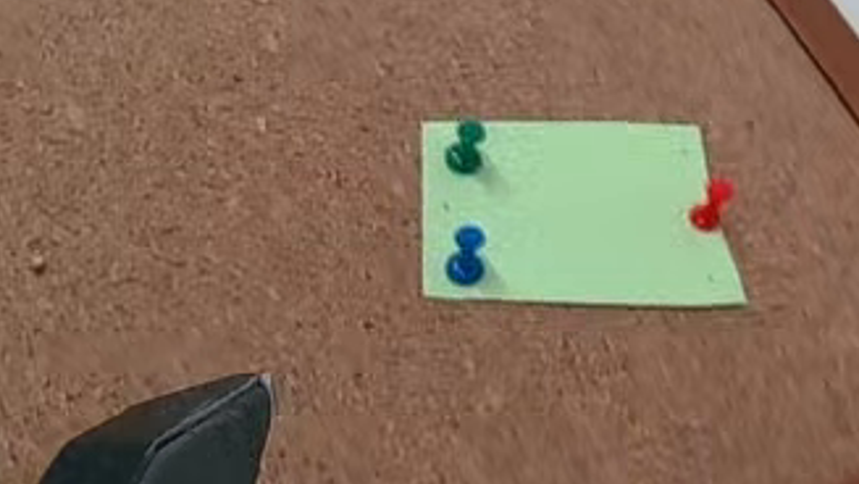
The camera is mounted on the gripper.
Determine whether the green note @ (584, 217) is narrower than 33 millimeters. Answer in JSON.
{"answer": false}
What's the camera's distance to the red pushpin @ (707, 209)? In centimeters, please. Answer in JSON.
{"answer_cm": 24.5}
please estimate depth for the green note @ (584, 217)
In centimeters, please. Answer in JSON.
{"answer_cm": 24.2}
